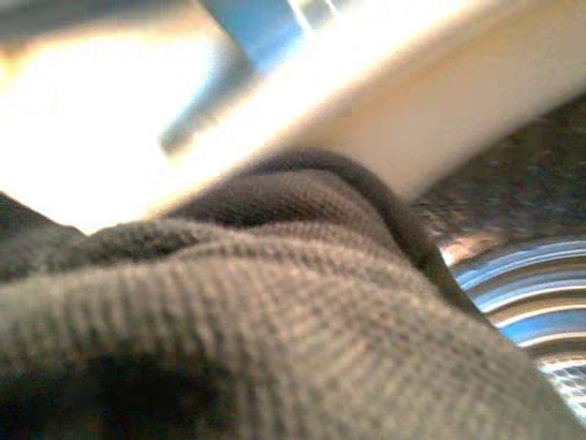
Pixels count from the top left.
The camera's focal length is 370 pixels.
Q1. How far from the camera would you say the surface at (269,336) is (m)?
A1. About 0.05 metres

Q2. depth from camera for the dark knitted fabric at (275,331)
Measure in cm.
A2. About 5 centimetres

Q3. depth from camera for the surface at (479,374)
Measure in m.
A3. About 0.07 metres

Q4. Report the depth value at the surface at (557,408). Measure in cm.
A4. About 7 centimetres

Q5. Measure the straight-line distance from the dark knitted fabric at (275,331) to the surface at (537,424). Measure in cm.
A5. About 5 centimetres

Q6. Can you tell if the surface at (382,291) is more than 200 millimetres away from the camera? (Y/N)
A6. N

